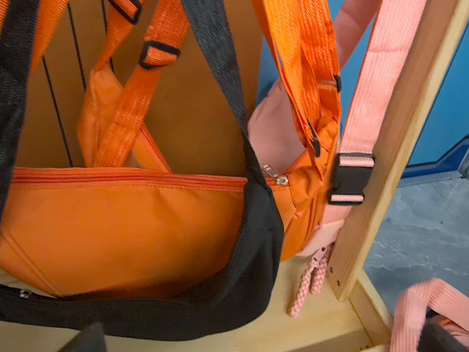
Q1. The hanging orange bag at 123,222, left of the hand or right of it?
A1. Hmm, left.

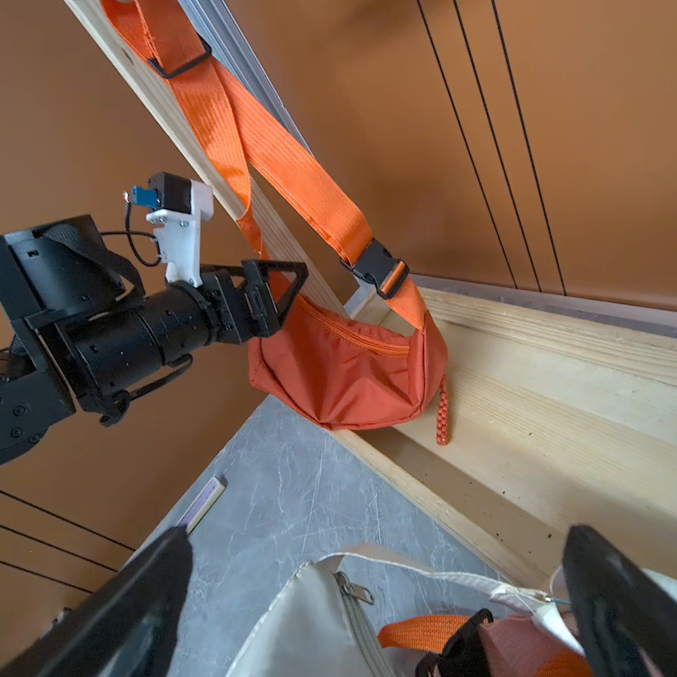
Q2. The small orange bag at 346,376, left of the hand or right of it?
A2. Hmm, left.

